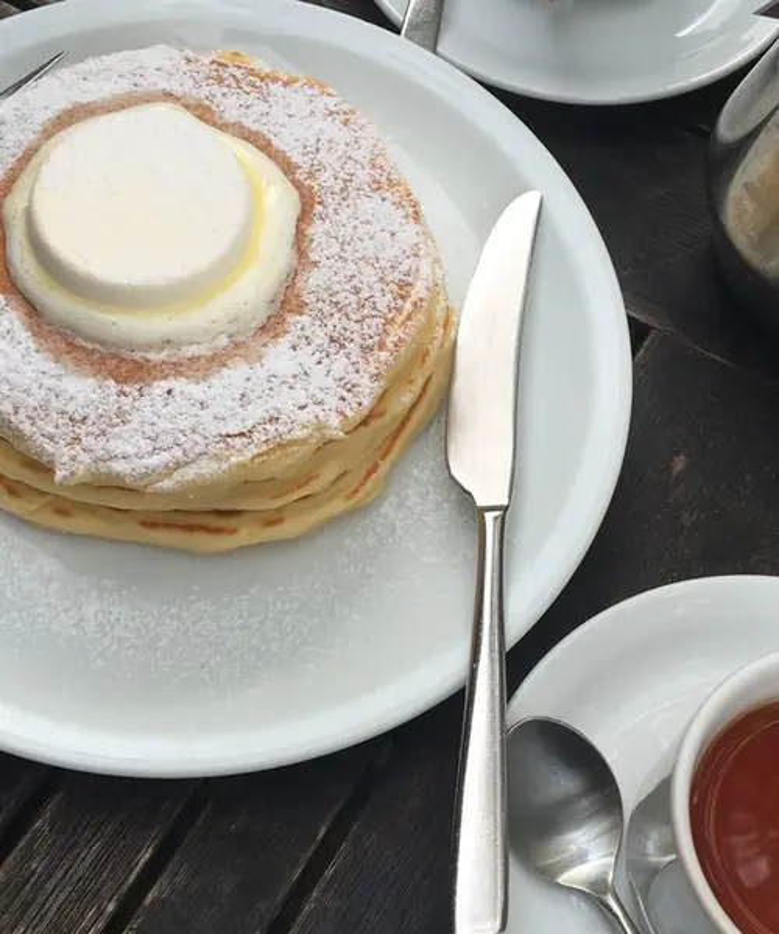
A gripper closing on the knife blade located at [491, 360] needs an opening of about 18 mm.
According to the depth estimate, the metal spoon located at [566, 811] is 466 mm from the camera.
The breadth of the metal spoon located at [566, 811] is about 32 mm.
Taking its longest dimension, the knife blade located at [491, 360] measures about 95 mm.
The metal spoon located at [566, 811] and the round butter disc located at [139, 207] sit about 209 mm from each other.
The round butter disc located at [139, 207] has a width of 65 mm.
